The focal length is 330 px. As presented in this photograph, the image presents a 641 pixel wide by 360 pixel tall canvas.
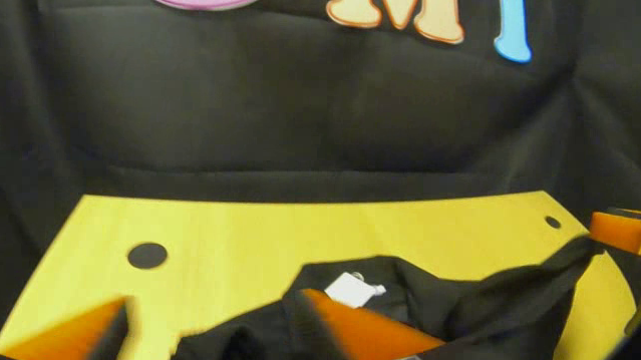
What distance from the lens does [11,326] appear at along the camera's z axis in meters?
0.16

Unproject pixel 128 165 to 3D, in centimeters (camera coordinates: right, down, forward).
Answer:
(-35.5, -2.6, 51.6)

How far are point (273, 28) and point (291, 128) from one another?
21.1 cm

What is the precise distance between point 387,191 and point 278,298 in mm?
488

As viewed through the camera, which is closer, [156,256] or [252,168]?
[156,256]

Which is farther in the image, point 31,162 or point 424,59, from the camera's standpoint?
point 424,59

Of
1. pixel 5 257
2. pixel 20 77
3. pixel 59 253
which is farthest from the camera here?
pixel 5 257

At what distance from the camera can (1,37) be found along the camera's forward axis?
28.7cm

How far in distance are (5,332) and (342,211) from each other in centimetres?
48.0

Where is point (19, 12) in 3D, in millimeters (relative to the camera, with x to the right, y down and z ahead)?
(-494, -341, 287)

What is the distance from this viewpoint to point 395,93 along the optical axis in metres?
0.63

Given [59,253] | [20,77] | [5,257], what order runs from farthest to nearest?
[5,257] > [20,77] > [59,253]

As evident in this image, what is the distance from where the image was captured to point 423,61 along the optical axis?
61.0 centimetres

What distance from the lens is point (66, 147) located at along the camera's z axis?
0.46 meters

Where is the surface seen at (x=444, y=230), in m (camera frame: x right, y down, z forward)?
(0.215, 0.095, 0.504)

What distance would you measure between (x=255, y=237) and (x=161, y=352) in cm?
21.5

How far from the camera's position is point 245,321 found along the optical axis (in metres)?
0.27

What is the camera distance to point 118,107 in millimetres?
455

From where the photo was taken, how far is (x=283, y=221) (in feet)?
1.49

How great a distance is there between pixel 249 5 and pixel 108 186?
0.47m

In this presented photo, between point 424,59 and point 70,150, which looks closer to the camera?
point 70,150

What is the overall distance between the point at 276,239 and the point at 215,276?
10.8cm

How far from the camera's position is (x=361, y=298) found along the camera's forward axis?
328 mm
